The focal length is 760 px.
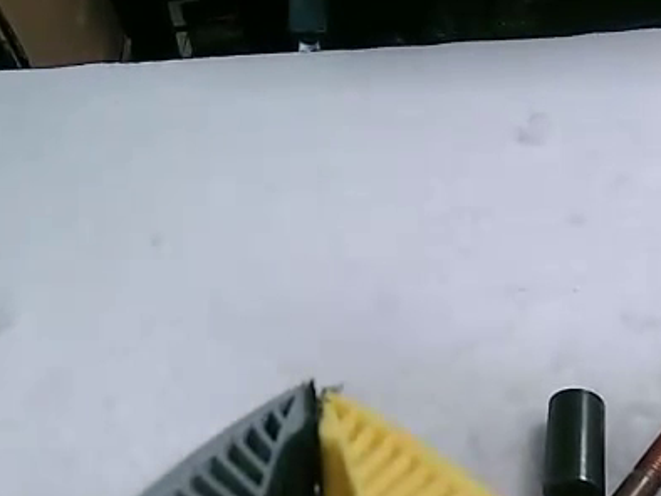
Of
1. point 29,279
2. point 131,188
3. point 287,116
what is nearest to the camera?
point 29,279

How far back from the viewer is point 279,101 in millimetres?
411

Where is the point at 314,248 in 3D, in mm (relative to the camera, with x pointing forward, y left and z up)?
(317, 7, 0)

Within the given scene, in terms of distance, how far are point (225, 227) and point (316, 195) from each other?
44mm

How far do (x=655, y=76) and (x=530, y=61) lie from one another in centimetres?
6.6

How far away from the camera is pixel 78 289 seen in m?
0.310

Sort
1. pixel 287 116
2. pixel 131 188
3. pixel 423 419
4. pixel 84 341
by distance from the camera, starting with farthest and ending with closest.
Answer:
pixel 287 116, pixel 131 188, pixel 84 341, pixel 423 419

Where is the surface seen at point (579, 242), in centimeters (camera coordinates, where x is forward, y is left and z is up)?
(30.6, -10.2, 0.2)

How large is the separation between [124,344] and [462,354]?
0.124 meters

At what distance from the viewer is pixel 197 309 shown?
29.5 centimetres

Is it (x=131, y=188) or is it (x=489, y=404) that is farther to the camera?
(x=131, y=188)

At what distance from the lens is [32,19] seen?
1.151m

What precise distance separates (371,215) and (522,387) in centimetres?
10.9

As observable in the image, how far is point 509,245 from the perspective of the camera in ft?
1.011

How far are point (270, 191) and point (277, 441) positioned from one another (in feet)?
0.802

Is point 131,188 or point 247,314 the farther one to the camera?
point 131,188

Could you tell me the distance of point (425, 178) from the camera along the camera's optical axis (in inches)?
13.69

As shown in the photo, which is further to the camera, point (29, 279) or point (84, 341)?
point (29, 279)

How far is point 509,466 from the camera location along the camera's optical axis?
232 mm

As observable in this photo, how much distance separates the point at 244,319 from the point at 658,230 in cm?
17.3

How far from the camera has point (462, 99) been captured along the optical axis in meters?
0.396

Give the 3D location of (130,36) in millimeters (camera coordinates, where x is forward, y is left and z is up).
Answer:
(1571, 400, 424)

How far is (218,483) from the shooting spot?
0.103 m
